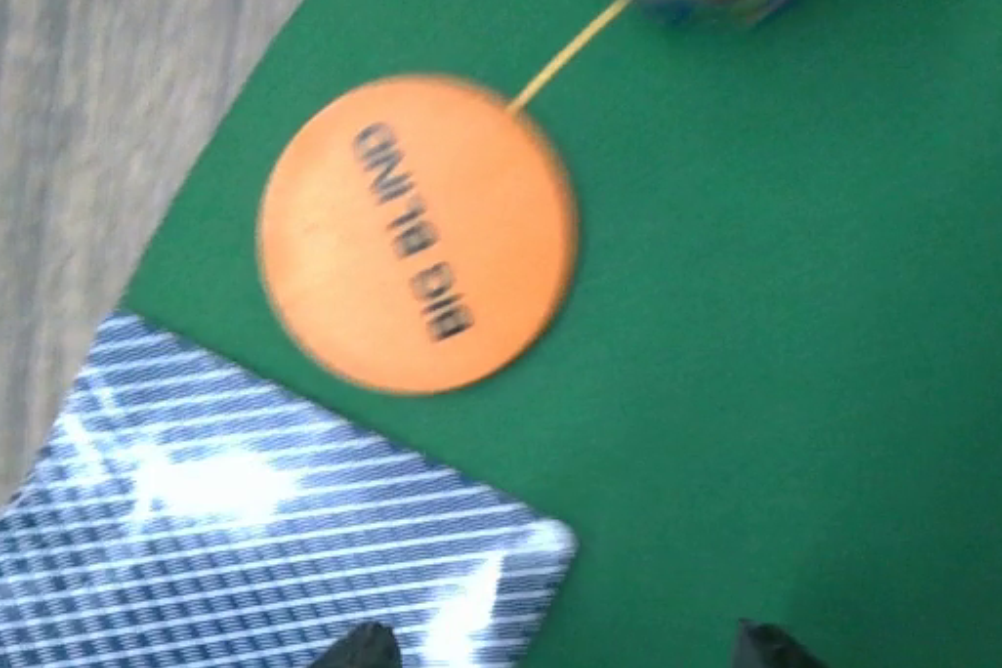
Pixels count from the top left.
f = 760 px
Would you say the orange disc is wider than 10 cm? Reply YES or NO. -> NO
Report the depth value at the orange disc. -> roughly 11.8 cm
